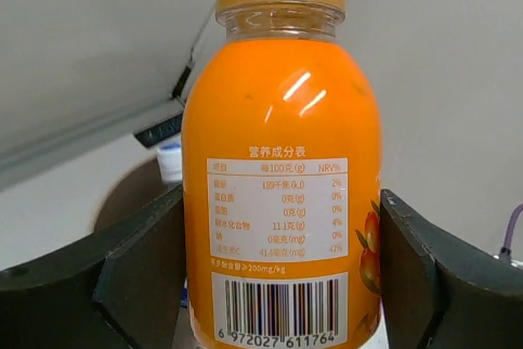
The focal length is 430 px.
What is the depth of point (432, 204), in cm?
63.9
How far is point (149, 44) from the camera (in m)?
0.576
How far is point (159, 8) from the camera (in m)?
0.533
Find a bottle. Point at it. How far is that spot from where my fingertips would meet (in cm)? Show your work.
Where the fingertips would meet: at (282, 197), depth ≈ 14.9 cm
Bottle: at (280, 128), depth ≈ 10.5 cm
Forward = object depth − fingertip depth = 10.5 − 14.9 = -4.4 cm
Right of the fingertips ≈ 0.1 cm
Down from the fingertips ≈ -2.2 cm
Distance = √(forward² + right² + down²) = √((-4.4)² + 0.1² + (-2.2)²) = 4.9 cm
